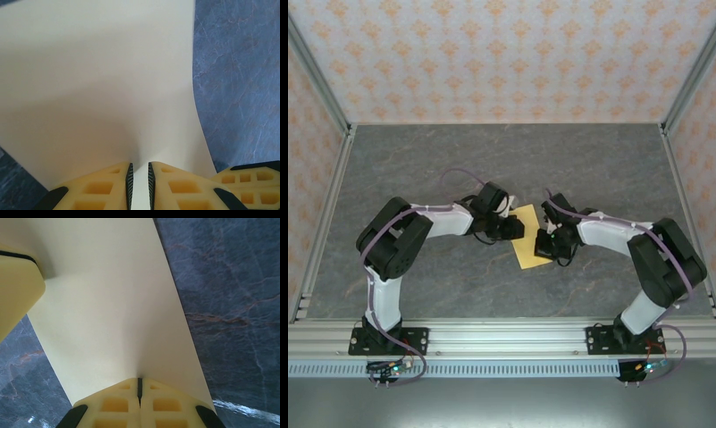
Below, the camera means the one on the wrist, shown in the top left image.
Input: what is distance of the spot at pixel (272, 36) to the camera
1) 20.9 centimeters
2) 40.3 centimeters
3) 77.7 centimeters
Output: 1)
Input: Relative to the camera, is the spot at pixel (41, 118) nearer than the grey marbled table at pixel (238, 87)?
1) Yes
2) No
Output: 1)
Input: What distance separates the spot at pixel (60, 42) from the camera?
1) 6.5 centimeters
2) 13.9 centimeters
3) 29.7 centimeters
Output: 1)
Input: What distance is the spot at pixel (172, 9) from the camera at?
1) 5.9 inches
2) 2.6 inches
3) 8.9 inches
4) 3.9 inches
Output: 4)
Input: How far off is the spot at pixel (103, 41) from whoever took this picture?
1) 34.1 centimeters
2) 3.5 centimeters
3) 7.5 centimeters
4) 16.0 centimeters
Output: 3)
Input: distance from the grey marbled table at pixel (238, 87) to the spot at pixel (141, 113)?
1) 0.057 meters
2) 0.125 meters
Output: 2)
